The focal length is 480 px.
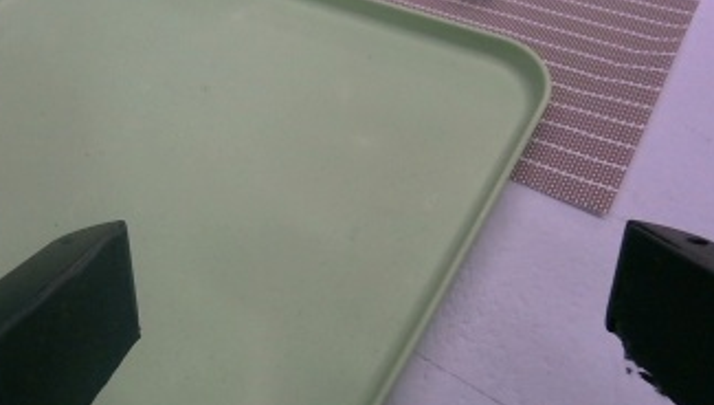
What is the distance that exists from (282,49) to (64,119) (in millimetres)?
130

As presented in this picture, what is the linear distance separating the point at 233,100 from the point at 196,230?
7.9cm

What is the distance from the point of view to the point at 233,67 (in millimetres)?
270

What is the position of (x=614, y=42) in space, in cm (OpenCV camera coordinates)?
(13.3, -8.3, 25.7)

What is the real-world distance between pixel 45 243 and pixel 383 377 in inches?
6.76

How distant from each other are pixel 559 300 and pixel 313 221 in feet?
0.345

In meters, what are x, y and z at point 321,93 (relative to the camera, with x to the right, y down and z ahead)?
(-0.019, -0.057, 0.252)

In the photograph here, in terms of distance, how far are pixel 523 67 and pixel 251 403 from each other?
0.198 m

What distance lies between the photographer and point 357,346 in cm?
18.3

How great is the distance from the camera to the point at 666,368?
3.24 inches

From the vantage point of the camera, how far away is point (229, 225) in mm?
215

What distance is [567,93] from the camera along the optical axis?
242 millimetres

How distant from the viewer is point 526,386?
17.4 centimetres

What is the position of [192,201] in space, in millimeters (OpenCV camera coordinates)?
(-79, -1, 225)

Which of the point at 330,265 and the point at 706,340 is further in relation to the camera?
the point at 330,265

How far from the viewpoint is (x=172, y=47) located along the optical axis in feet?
0.932

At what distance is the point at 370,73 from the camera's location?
0.839 ft

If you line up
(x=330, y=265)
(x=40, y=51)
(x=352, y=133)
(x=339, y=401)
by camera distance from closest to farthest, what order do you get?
(x=339, y=401)
(x=330, y=265)
(x=352, y=133)
(x=40, y=51)

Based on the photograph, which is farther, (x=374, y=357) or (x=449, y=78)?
(x=449, y=78)

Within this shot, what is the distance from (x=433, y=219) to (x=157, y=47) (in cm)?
20.1

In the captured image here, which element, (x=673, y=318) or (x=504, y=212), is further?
(x=504, y=212)

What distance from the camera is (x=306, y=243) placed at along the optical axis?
208 mm

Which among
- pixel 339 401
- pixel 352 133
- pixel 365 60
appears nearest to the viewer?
pixel 339 401
